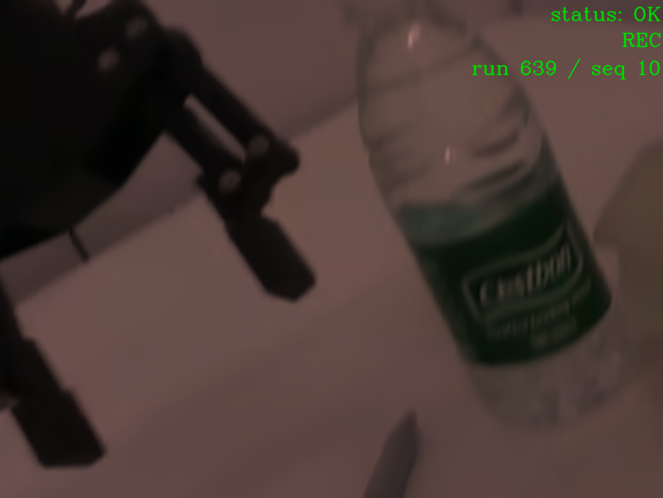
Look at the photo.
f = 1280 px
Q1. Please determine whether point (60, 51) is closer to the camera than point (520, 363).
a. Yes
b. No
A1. a. Yes

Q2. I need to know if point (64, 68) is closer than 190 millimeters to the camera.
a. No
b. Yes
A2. a. No

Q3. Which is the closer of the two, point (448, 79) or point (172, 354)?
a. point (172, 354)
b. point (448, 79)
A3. b. point (448, 79)

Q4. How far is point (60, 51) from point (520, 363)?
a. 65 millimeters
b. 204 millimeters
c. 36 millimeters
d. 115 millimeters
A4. b. 204 millimeters

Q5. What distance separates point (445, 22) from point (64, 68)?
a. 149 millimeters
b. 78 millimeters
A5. a. 149 millimeters

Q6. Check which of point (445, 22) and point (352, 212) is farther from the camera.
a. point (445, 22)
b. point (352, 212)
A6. b. point (352, 212)

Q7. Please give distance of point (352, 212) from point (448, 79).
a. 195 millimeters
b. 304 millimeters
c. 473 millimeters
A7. b. 304 millimeters

